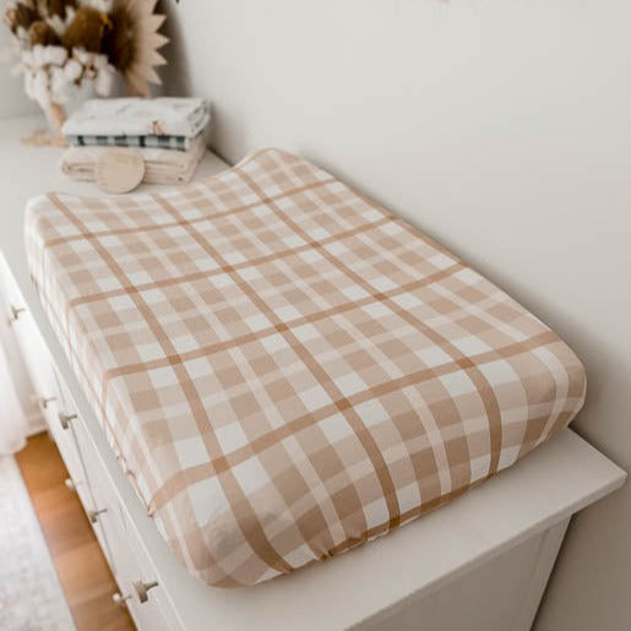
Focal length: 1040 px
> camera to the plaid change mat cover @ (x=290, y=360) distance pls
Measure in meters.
Looking through the camera, the plaid change mat cover @ (x=290, y=360) is about 1.335 meters away.
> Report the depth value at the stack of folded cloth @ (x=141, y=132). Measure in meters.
The stack of folded cloth @ (x=141, y=132) has a depth from the camera of 2.026 meters.
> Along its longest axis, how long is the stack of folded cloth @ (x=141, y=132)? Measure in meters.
Measured along its longest side, the stack of folded cloth @ (x=141, y=132) is about 0.269 meters.
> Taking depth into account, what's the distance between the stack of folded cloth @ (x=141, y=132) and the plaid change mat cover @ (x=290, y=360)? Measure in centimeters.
As the crow flies, the stack of folded cloth @ (x=141, y=132) to the plaid change mat cover @ (x=290, y=360) is 86.3 centimeters.
